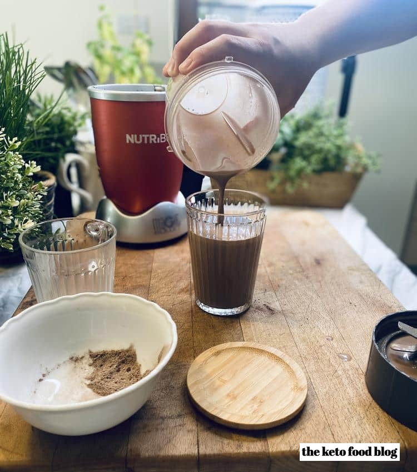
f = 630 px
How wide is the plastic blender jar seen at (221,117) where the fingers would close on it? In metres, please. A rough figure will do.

0.11 metres.

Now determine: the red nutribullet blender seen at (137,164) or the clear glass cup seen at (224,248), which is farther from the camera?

The red nutribullet blender.

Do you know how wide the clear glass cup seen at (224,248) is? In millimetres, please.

72 millimetres.

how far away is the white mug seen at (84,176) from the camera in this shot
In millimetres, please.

920 millimetres.

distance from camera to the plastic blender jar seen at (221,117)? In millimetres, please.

644 millimetres.

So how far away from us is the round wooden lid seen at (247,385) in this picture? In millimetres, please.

563 millimetres.

